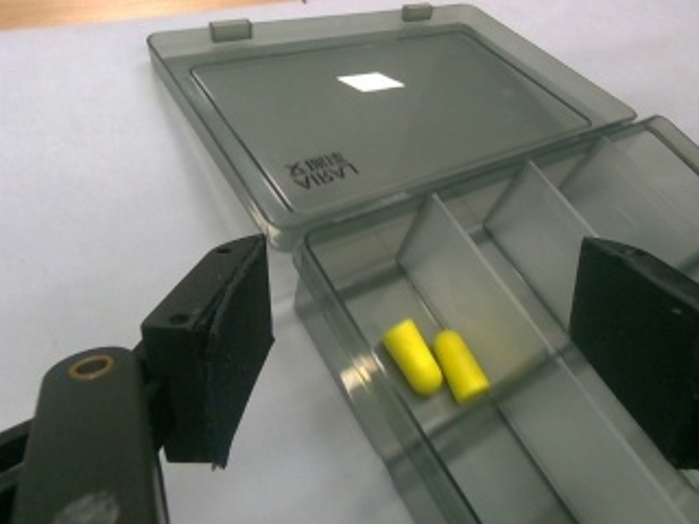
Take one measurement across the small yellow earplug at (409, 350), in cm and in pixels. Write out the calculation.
Actual span ≈ 2.4 cm
Opposite edges: (395, 327), (433, 391)
Span in the image = sqrt((433 - 395)^2 + (391 - 327)^2) = 74 px
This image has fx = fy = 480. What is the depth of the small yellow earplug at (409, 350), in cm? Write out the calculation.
Depth = focal length * actual span / span in the image = 480 * 2.4 / 74 = 15.6 cm
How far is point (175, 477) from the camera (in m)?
0.13
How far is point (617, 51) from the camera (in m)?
0.34
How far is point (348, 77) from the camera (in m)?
0.25
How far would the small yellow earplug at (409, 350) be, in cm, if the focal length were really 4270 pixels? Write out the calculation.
Depth = focal length * actual span / span in the image = 4270 * 2.4 / 74 = 138.5 cm
